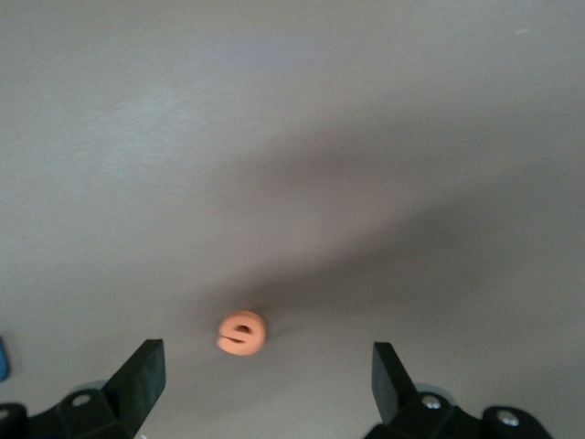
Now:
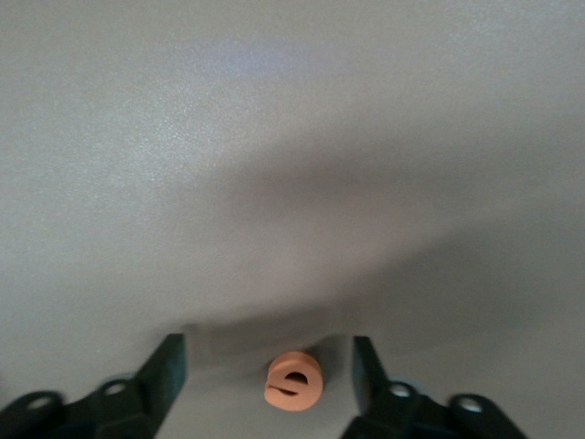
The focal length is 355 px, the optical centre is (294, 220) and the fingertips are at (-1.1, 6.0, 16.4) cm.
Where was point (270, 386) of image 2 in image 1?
[221, 336]
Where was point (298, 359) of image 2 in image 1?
[244, 316]
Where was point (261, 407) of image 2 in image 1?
[217, 353]
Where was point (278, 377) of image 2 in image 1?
[229, 329]
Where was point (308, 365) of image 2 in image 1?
[254, 321]
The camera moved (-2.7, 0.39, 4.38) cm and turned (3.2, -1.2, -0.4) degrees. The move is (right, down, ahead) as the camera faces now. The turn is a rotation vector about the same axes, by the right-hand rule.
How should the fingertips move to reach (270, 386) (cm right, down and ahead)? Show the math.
In image 1: (221, 336)
Lens distortion: small
Without the rotation = (221, 336) rotated by (-3.2, 1.2, 0.4) degrees = (226, 357)
Parallax in x = 226 − 270 = -44 px
Pixels from centre = 226 − 294 = -68 px
Depth = (focal length × move right − pixels from centre × move ahead) / parallax = (355 × (-2.7) − (-68) × 4.38) / (-44) = (-958.5 − (-297.84)) / (-44) = -660.66 / (-44) = 15.0 cm
Right of the camera = (x − centre x) × depth / focal length = (270 − 294) × 15.0 / 355 = -1.0 cm
Down from the camera = (y − centre y) × depth / focal length = (386 − 220) × 15.0 / 355 = 7.0 cm
Offset = (right, down, depth) − fingertips = (-1.0, 7.0, 15.0) − (-1.1, 6.0, 16.4) = (0.1, 1.0, -1.4) cm
Between the fingers? yes
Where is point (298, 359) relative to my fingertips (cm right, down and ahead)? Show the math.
In image 1: (244, 316)
Lens distortion: small
Without the rotation = (244, 316) rotated by (-3.2, 1.2, 0.4) degrees = (250, 337)
Parallax in x = 250 − 298 = -48 px
Pixels from centre = 250 − 294 = -44 px
Depth = (focal length × move right − pixels from centre × move ahead) / parallax = (355 × (-2.7) − (-44) × 4.38) / (-48) = (-958.5 − (-192.72)) / (-48) = -765.78 / (-48) = 16.0 cm
Right of the camera = (x − centre x) × depth / focal length = (298 − 294) × 16.0 / 355 = 0.2 cm
Down from the camera = (y − centre y) × depth / focal length = (359 − 220) × 16.0 / 355 = 6.3 cm
Offset = (right, down, depth) − fingertips = (0.2, 6.3, 16.0) − (-1.1, 6.0, 16.4) = (1.3, 0.3, -0.4) cm
Between the fingers? yes
